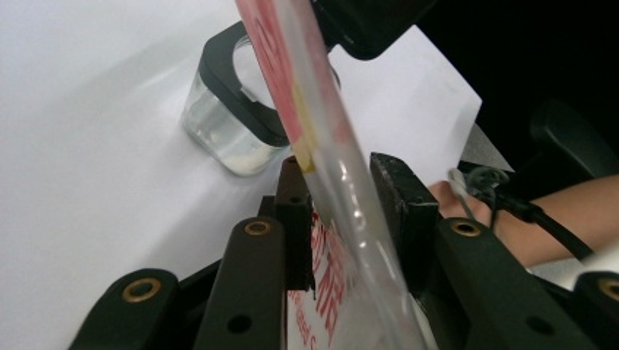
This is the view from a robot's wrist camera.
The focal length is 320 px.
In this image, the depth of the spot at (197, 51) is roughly 26cm.
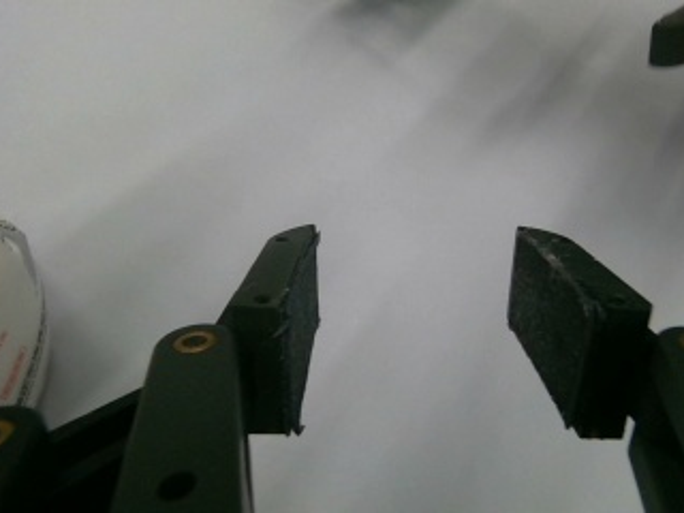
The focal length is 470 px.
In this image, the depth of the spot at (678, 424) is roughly 6cm.
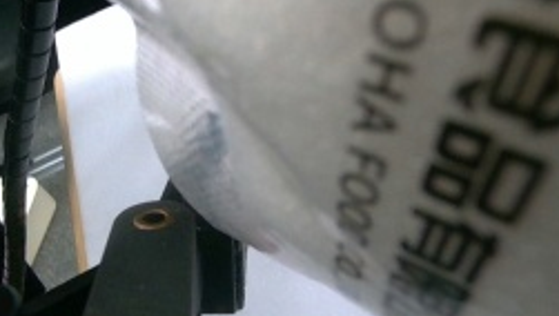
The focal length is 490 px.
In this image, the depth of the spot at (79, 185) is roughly 28cm.
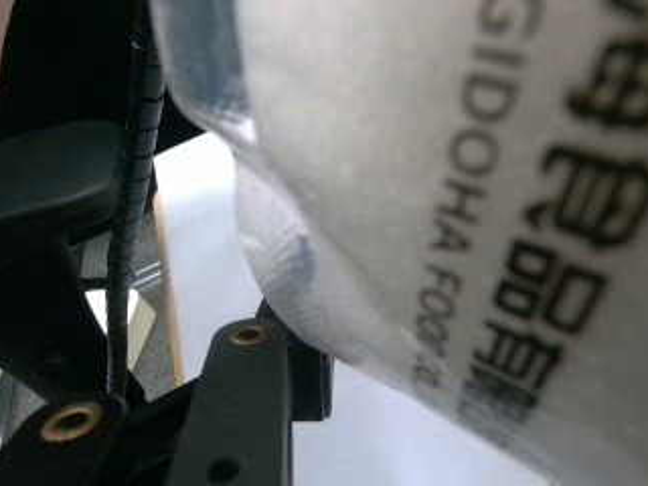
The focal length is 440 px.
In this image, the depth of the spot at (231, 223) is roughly 31cm.
